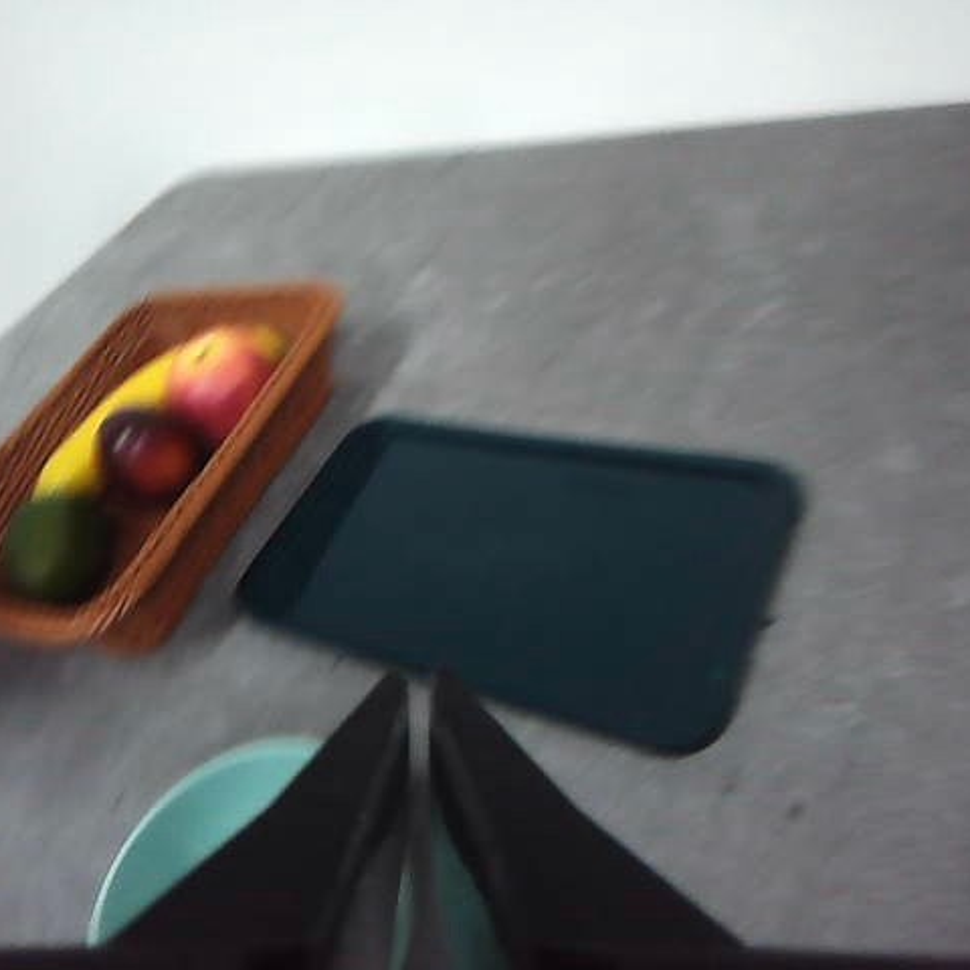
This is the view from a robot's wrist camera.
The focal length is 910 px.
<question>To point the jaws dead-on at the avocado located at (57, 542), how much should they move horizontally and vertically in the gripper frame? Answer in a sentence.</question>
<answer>The alignment correction needed for the avocado located at (57, 542) in the gripper frame is 200 millimeters left and 144 millimeters down.</answer>
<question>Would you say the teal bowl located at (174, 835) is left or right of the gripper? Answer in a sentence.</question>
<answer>Relative to my fingers, the teal bowl located at (174, 835) is on my left.</answer>
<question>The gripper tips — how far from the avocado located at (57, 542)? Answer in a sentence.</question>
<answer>The Euclidean distance from the gripper fingertips to the avocado located at (57, 542) is 437 millimeters.</answer>
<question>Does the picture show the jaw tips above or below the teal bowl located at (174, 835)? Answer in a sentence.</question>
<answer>In the picture, the jaw tips are above the teal bowl located at (174, 835).</answer>
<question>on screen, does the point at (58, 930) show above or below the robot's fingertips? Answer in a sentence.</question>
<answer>The point at (58, 930) appears below the robot's fingertips in the camera image.</answer>
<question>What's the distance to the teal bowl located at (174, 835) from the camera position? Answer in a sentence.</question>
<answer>The teal bowl located at (174, 835) has a depth from the camera of 359 millimeters.</answer>
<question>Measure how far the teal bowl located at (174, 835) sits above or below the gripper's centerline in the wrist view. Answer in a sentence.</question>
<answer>In the wrist camera image, the vertical offset of the teal bowl located at (174, 835) from the gripper's pointing line is 187 millimeters down.</answer>
